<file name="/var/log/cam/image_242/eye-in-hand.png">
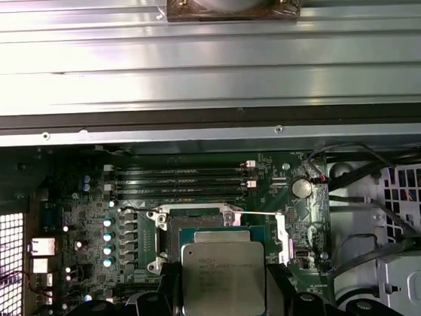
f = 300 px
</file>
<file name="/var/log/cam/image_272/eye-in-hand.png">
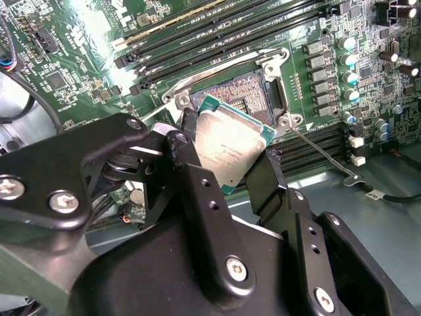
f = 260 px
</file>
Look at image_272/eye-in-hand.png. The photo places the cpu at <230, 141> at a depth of 144 mm.
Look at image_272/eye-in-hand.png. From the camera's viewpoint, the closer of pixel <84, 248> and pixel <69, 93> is pixel <84, 248>.
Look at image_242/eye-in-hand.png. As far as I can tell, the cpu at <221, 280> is 154 mm from the camera.
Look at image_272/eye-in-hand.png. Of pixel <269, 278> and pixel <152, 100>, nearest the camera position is pixel <269, 278>.
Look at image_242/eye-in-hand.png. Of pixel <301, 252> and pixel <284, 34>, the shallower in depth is pixel <301, 252>.
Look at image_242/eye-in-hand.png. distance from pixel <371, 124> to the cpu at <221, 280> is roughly 122 mm
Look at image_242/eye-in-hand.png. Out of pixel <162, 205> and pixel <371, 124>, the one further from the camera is pixel <162, 205>.
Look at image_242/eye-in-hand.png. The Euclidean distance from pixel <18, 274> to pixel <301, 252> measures 275 mm.
